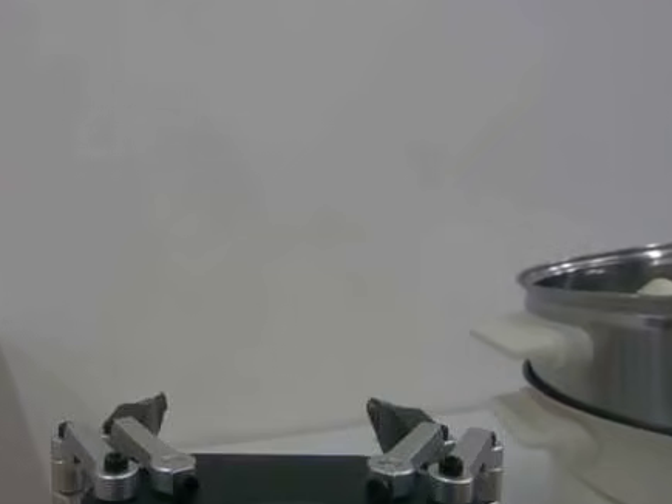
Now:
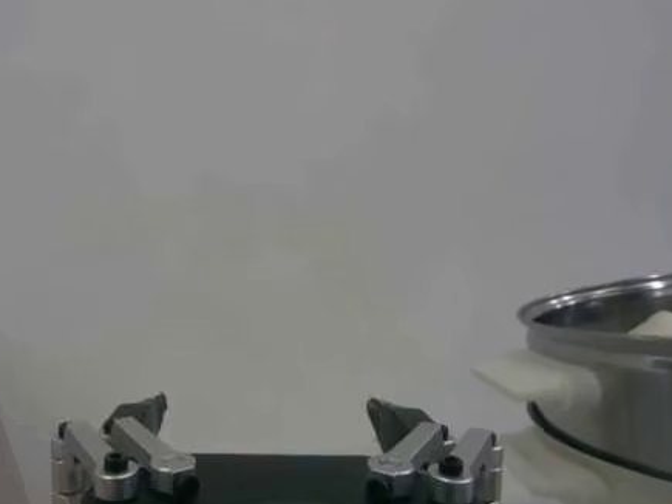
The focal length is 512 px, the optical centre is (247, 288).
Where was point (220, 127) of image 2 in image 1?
[229, 93]
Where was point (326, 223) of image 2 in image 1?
[333, 191]
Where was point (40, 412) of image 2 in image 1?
[47, 377]
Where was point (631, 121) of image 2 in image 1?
[642, 93]
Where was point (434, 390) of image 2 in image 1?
[434, 357]
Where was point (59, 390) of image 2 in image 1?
[68, 351]
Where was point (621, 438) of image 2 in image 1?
[611, 393]
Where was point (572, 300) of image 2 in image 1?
[571, 268]
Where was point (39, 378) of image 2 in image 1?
[48, 338]
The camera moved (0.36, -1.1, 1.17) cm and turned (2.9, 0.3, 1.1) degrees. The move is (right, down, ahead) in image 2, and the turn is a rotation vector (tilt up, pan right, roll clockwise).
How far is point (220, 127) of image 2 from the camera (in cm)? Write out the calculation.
Same point in image 1: (229, 93)
Lens distortion: small
With the camera's turn undone = (229, 93) rotated by (-2.9, -0.3, -1.1) degrees = (223, 122)
Shift in y = 122 − 127 = -5 px, too small to triangulate
Depth ≈ 65.8 cm
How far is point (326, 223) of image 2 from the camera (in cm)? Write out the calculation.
Same point in image 1: (333, 191)
Lens distortion: small
With the camera's turn undone = (333, 191) rotated by (-2.9, -0.3, -1.1) degrees = (328, 216)
Shift in y = 216 − 223 = -7 px, too small to triangulate
Depth ≈ 65.4 cm
